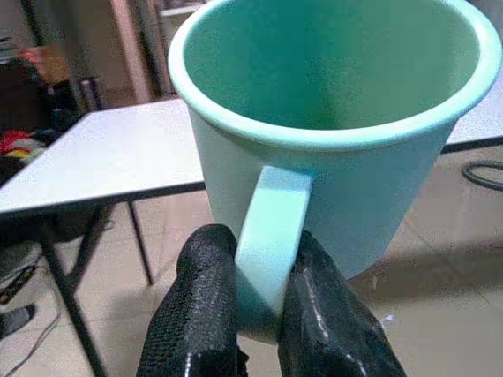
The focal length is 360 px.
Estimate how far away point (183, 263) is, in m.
0.078
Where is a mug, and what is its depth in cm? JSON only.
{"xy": [327, 103], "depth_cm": 14.7}
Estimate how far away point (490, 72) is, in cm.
7.7
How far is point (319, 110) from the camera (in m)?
0.151
